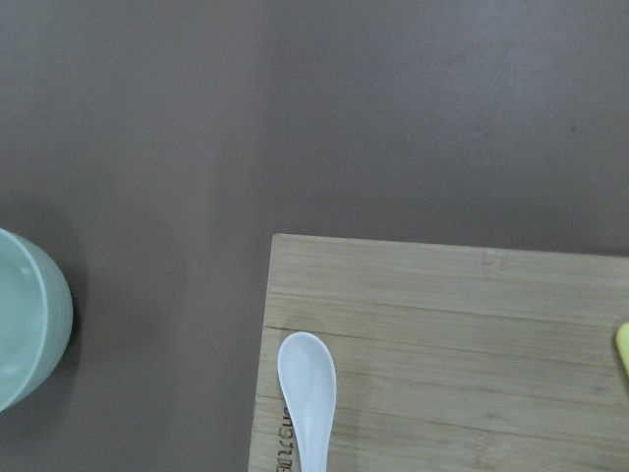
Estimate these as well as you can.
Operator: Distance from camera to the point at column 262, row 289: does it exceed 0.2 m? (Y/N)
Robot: Y
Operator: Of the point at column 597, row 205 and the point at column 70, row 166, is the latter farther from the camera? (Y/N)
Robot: Y
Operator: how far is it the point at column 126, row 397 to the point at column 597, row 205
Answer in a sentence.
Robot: The point at column 126, row 397 and the point at column 597, row 205 are 0.352 m apart.
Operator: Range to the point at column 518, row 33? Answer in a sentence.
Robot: The estimated depth of the point at column 518, row 33 from the camera is 0.312 m.
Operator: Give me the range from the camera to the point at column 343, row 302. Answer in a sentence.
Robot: The distance between the camera and the point at column 343, row 302 comes out to 0.296 m.
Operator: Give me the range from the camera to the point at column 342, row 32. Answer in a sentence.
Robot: Along the camera's viewing axis, the point at column 342, row 32 is 0.338 m out.
